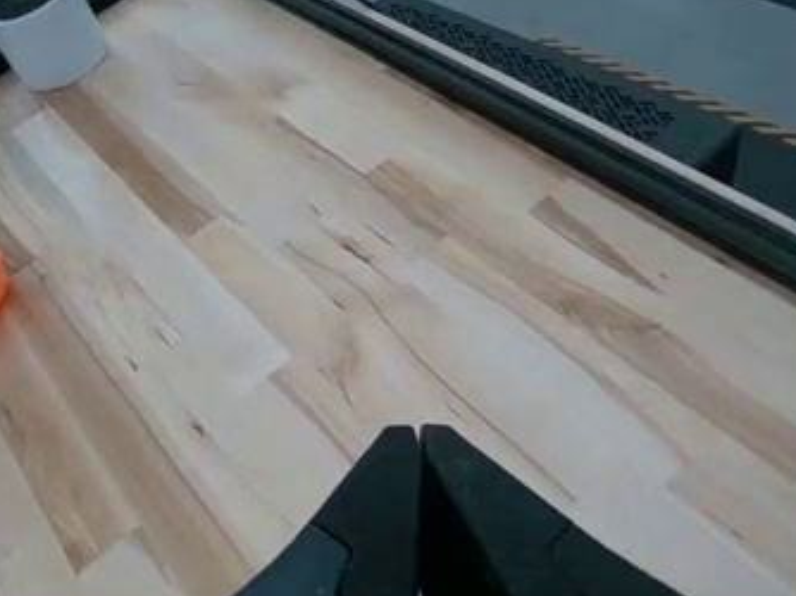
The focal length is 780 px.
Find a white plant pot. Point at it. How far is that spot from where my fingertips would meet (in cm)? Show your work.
Where the fingertips would meet: at (417, 463), depth ≈ 10.9 cm
White plant pot: at (51, 41), depth ≈ 73.0 cm
Forward = object depth - fingertip depth = 73.0 - 10.9 = 62.1 cm
Right of the fingertips ≈ -28.6 cm
Down from the fingertips ≈ -29.1 cm
Total distance = sqrt(forward^2 + right^2 + down^2) = sqrt(62.1^2 + (-28.6)^2 + (-29.1)^2) = 74.3 cm
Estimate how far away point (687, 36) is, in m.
2.091
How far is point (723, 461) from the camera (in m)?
0.389
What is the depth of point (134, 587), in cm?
42.5
